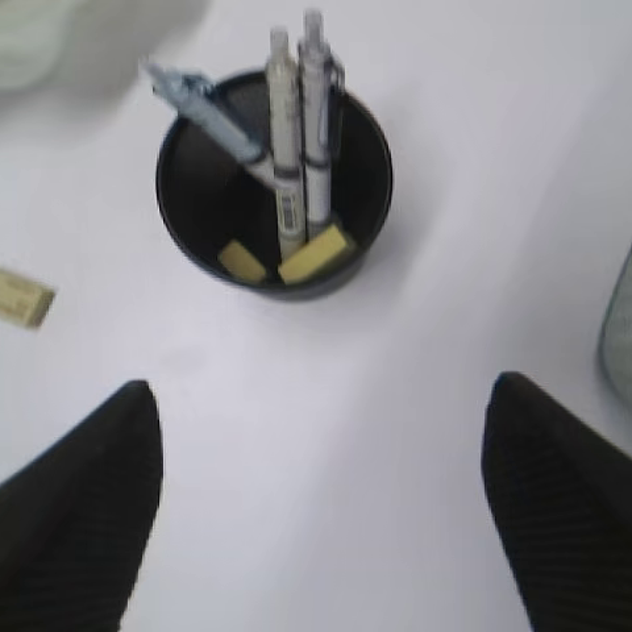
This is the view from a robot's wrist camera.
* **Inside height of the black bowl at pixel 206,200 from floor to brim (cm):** 8.8
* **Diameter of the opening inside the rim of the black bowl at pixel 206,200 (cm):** 7.4
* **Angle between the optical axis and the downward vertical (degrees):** 5
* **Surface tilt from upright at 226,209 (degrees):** 11
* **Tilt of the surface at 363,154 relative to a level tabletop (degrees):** 76
